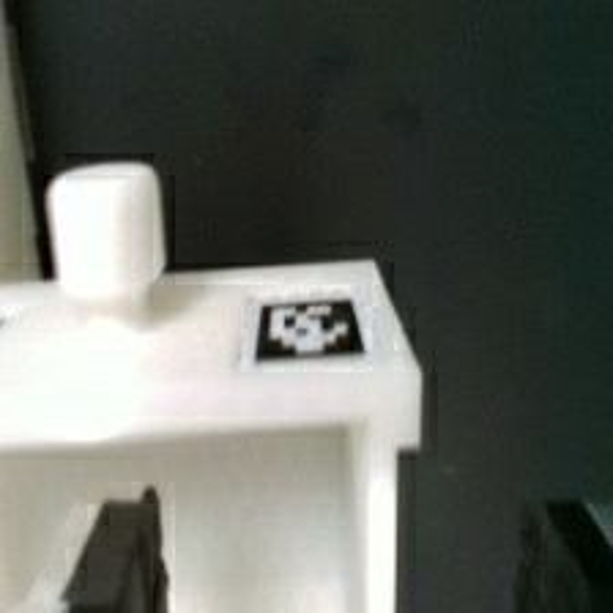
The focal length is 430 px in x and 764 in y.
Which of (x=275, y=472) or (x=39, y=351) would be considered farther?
(x=275, y=472)

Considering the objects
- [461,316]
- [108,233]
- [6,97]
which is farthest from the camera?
[461,316]

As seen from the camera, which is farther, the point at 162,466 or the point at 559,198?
the point at 559,198

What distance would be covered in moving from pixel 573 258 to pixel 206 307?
0.14 metres

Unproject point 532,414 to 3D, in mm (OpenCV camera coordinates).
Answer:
(88, 25, 172)

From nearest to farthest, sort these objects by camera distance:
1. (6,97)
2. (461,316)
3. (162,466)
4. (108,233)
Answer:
(108,233) < (162,466) < (6,97) < (461,316)

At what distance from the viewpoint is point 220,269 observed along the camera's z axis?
157mm

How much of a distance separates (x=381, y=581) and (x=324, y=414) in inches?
0.79

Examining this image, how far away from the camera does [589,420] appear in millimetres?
174

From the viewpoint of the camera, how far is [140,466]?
0.382 ft

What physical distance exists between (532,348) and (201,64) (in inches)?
5.34

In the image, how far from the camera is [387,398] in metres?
0.07

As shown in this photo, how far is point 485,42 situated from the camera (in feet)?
0.48

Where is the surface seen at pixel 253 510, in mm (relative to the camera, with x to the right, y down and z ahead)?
(-16, 33, 121)

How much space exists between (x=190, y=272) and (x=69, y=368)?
8.4 centimetres

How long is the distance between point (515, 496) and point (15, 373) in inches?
6.90

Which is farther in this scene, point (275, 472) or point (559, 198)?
point (559, 198)

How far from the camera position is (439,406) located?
17.0 cm

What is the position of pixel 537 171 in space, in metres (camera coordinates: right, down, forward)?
(0.081, -0.026, 0.155)

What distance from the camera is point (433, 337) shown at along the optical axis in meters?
0.17

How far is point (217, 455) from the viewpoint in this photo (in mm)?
117

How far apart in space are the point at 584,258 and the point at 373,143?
83 millimetres

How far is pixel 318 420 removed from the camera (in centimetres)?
6.8
